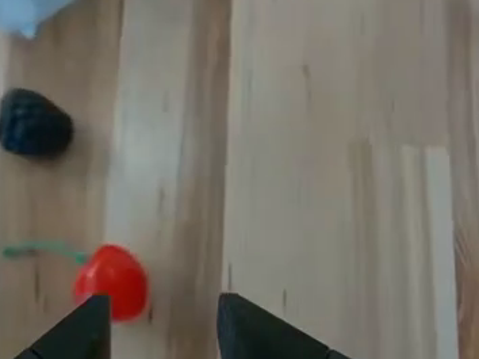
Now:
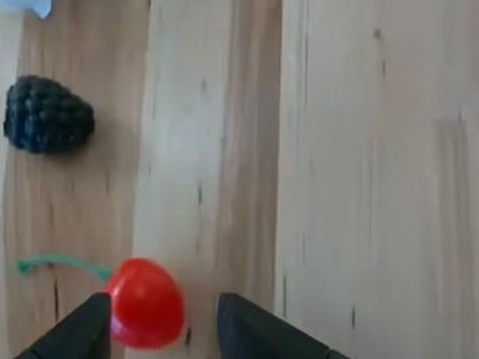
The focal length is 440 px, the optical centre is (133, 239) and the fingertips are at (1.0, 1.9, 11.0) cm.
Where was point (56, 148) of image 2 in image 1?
[40, 151]
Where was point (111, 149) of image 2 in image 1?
[87, 153]
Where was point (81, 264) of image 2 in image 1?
[60, 250]
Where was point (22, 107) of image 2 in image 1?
[13, 116]
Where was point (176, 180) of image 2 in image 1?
[141, 181]
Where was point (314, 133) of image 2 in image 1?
[255, 147]
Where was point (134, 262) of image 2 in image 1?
[107, 248]
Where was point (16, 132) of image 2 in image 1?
[7, 137]
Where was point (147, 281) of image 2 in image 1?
[117, 265]
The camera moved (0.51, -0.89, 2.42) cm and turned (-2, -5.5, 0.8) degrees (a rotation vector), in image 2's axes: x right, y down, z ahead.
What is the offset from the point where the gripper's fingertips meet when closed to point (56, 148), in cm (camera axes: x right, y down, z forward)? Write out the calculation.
Same point in image 1: (40, 151)
Lens distortion: small
Corrected for the turn = (40, 151) rotated by (2, 5.5, -0.8) degrees = (82, 137)
Shift in x = 82 - 56 = 26 px
Pixels from centre = 82 - 133 = -51 px
Depth = (focal length * move right - pixels from centre * move ahead) / shift = (440 * 0.51 - (-51) * 2.42) / 26 = (224.4 - (-123.42)) / 26 = 347.82 / 26 = 13.4 cm
Right of the camera = (x - centre x) * depth / focal length = (56 - 133) * 13.4 / 440 = -2.3 cm
Down from the camera = (y - centre y) * depth / focal length = (148 - 239) * 13.4 / 440 = -2.8 cm
From the fingertips = (right, down, depth) - fingertips = (-2.3, -2.8, 13.4) - (1.0, 1.9, 11.0) = (-3.3, -4.7, 2.4) cm
Between the fingers? no
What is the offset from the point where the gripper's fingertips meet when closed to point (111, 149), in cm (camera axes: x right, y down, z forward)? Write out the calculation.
Same point in image 1: (87, 153)
Lens distortion: small
Corrected for the turn = (87, 153) rotated by (2, 5.5, -0.8) degrees = (128, 138)
Shift in x = 128 - 111 = 17 px
Pixels from centre = 128 - 133 = -5 px
Depth = (focal length * move right - pixels from centre * move ahead) / shift = (440 * 0.51 - (-5) * 2.42) / 17 = (224.4 - (-12.1)) / 17 = 236.5 / 17 = 13.9 cm
Right of the camera = (x - centre x) * depth / focal length = (111 - 133) * 13.9 / 440 = -0.7 cm
Down from the camera = (y - centre y) * depth / focal length = (149 - 239) * 13.9 / 440 = -2.8 cm
From the fingertips = (right, down, depth) - fingertips = (-0.7, -2.8, 13.9) - (1.0, 1.9, 11.0) = (-1.7, -4.7, 2.9) cm
Between the fingers? no
